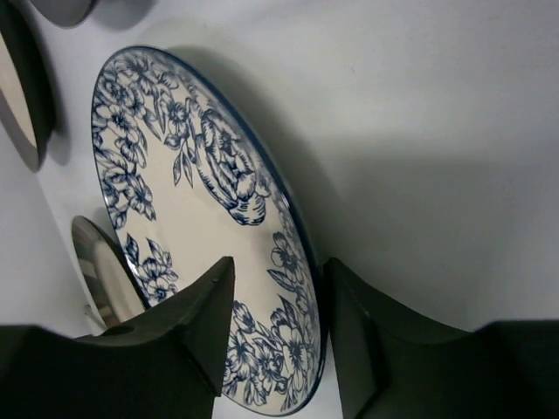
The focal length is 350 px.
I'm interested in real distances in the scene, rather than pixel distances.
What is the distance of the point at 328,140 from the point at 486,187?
0.054 metres

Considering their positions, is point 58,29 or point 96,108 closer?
point 96,108

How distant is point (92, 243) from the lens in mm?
397

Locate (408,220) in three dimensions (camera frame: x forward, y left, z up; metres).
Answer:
(0.113, -0.040, -0.002)

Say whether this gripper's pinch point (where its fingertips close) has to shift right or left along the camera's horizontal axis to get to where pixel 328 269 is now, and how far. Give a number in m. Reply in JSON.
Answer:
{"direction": "right", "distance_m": 0.020}

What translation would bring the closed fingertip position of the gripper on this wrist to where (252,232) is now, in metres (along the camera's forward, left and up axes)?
(0.021, 0.013, 0.012)

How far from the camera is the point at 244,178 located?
0.518 feet

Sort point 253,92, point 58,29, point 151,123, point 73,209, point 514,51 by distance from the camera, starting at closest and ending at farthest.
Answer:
point 514,51 < point 253,92 < point 151,123 < point 58,29 < point 73,209

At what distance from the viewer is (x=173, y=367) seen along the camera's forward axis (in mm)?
66

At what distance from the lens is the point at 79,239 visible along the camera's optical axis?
0.406 metres

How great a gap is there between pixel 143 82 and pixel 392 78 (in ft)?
0.440

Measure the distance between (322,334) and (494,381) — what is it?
0.368 ft

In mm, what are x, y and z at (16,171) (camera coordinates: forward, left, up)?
(626, 497, 78)

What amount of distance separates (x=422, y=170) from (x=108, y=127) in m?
0.205

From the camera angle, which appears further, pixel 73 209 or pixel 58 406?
pixel 73 209

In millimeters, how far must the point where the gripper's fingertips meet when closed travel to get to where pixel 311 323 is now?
31

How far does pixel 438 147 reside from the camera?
0.320 ft

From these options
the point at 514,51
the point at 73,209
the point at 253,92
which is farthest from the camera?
the point at 73,209

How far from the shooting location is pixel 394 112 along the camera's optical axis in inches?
4.06

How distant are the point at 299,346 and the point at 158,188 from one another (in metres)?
0.135

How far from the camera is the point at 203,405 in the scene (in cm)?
9.1

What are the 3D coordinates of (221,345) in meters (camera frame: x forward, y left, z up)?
(0.116, 0.022, -0.045)

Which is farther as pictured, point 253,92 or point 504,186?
point 253,92

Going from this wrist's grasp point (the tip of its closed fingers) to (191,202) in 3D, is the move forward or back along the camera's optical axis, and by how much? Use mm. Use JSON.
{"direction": "forward", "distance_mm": 55}

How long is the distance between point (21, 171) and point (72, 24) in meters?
0.580

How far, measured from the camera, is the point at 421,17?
0.089m

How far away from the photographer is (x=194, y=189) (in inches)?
7.69
